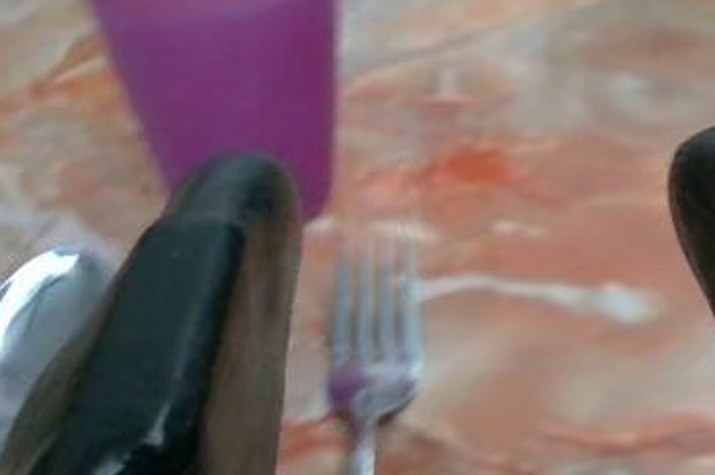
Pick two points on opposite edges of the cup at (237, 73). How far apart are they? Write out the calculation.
True size ≈ 6.1 cm
Edges: (117, 71), (334, 76)
Size in pixels = sqrt((334 - 117)^2 + (76 - 71)^2) = 217 px
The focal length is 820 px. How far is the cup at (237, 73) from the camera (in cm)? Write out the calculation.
Depth = focal length * true size / size in pixels = 820 * 6.1 / 217 = 23.1 cm
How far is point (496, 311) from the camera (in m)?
0.229
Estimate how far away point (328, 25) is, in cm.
23.2
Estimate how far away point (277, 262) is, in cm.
8.4
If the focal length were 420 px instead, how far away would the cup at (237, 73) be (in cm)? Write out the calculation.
Depth = focal length * true size / size in pixels = 420 * 6.1 / 217 = 11.8 cm
